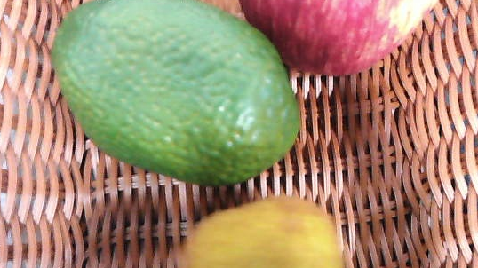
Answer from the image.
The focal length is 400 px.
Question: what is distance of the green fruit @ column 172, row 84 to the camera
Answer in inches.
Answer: Roughly 4.6 in.

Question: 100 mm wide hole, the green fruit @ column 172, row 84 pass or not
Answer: Yep.

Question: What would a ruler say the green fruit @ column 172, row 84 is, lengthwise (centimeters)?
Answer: Roughly 8.2 cm.

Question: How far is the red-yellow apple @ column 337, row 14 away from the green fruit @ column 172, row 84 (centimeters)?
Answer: Roughly 5.2 cm.

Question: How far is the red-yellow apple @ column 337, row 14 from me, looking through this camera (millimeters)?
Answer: Roughly 119 mm.

